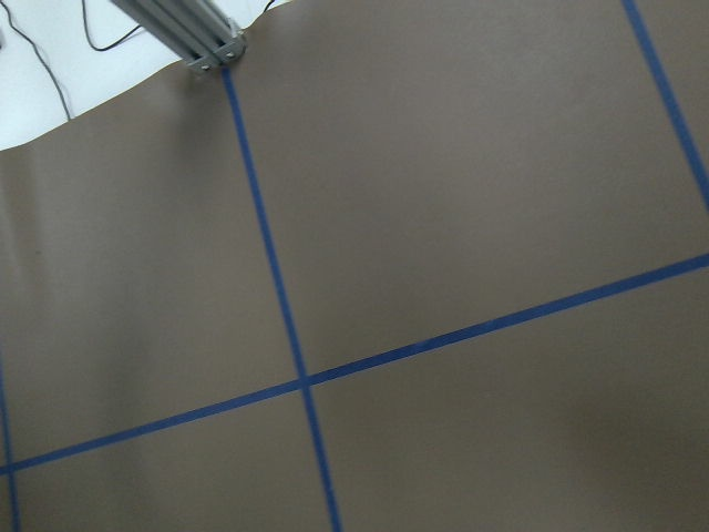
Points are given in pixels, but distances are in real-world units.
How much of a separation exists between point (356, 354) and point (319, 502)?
14.5 cm

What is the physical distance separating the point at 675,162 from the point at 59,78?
83.3cm

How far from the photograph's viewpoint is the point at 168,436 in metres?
0.541

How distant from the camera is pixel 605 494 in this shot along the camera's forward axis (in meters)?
0.420

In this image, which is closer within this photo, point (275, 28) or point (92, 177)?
point (275, 28)

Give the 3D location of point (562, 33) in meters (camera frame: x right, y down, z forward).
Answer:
(0.192, -0.213, 0.473)

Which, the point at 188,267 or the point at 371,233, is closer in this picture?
the point at 371,233

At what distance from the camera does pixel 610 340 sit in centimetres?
43.3

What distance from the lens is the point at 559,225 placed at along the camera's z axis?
455 mm

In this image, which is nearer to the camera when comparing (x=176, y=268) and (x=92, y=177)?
(x=176, y=268)

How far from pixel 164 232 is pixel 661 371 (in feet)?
1.657

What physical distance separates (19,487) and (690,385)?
0.702 m

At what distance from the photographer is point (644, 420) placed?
419mm

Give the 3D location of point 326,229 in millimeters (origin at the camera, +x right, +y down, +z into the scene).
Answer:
(-29, -34, 517)

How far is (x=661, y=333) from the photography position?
423 mm

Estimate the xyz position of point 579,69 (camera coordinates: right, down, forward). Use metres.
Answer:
(0.205, -0.177, 0.465)

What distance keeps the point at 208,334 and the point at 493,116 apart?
1.185ft

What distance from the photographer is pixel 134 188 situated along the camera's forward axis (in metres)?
0.589

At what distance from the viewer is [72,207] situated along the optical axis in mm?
612

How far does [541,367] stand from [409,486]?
0.526 feet

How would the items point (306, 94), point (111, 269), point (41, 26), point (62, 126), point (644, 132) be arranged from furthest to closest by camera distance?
point (41, 26), point (62, 126), point (111, 269), point (306, 94), point (644, 132)

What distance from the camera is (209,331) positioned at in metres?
0.541

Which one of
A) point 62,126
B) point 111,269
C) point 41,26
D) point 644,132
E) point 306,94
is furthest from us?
point 41,26
